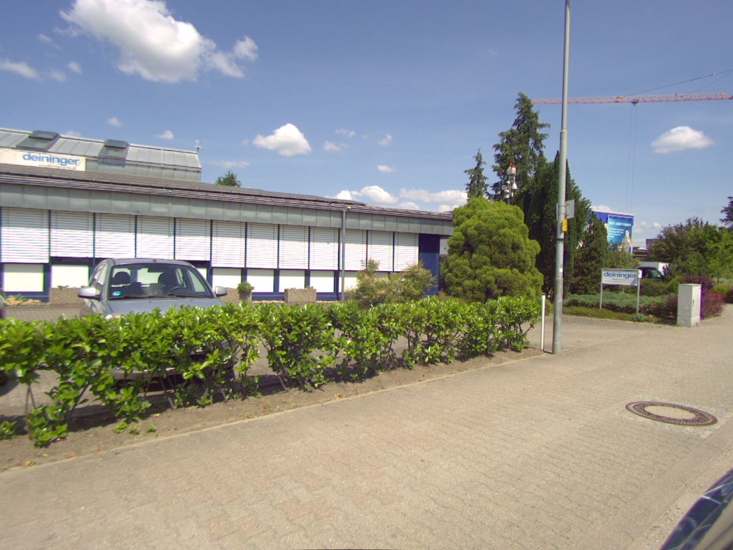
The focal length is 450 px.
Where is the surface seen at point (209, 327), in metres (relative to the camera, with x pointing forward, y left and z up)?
(4.27, 1.49, -0.48)

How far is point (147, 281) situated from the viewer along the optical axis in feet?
25.2

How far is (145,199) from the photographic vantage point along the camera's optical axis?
13.4 meters

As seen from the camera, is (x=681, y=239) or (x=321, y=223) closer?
(x=321, y=223)

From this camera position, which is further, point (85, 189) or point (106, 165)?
point (106, 165)

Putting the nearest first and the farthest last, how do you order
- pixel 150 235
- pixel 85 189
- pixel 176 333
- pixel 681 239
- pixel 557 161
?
pixel 176 333, pixel 85 189, pixel 150 235, pixel 557 161, pixel 681 239

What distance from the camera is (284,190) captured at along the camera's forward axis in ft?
61.3

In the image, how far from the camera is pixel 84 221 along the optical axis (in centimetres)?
1298

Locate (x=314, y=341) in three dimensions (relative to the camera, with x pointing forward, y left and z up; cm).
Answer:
(848, 97, -120)

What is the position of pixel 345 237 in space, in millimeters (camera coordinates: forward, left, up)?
(16418, 783, 1296)

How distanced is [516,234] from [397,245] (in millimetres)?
4743

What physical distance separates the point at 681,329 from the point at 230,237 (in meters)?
12.9

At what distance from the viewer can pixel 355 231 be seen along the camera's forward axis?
16816 millimetres

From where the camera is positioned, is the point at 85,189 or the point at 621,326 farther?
the point at 85,189

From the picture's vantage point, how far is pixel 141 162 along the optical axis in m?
20.5

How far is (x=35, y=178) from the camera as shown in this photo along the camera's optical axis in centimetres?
1208

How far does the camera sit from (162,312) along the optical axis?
4273mm

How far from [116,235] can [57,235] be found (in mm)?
1520

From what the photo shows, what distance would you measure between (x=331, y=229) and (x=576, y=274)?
934 cm

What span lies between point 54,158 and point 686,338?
75.0 feet

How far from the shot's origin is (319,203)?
15.7 meters

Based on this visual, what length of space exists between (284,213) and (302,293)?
2.67m

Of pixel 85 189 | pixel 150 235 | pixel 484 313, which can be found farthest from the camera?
pixel 150 235
